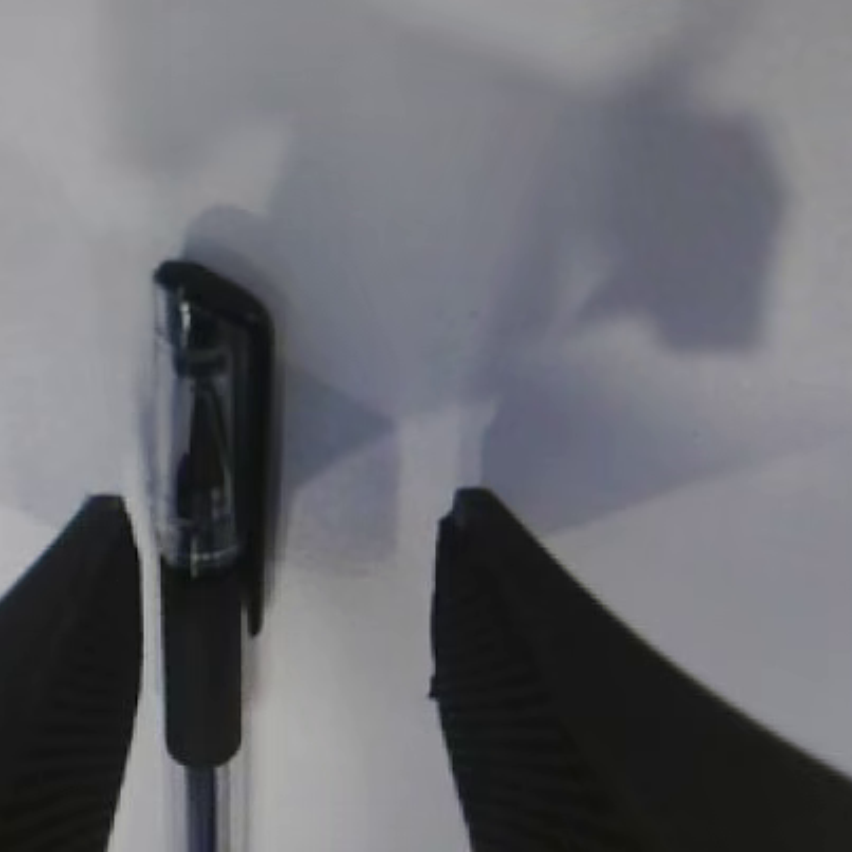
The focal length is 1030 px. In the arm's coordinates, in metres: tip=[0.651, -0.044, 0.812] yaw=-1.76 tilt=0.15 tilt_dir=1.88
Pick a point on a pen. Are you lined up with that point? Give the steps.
Pen: pixel (204, 525)
Spot straight below the gripper: (286, 489)
Gap right in the image ≈ -0.009 m
Gap up in the image ≈ -0.002 m
Image right, in the arm's axes = (cos(yaw), sin(yaw)) = (cos(-1.76), sin(-1.76)) = (-0.188, -0.982)
Image up, in the arm's axes = (-sin(yaw), cos(yaw)) = (0.982, -0.188)
Move = gap right * image right + gap up * image up = -0.009 * (-0.188, -0.982) + (-0.002) * (0.982, -0.188) = (0.000, 0.009) m
Target = tip + move = (0.651, -0.044) + (0.000, 0.009) = (0.651, -0.035) m
Distance to move = sqrt(0.000^2 + 0.009^2) = 0.009 m
Lined up (within 0.02 m)? 0.009 < 0.02, so yes
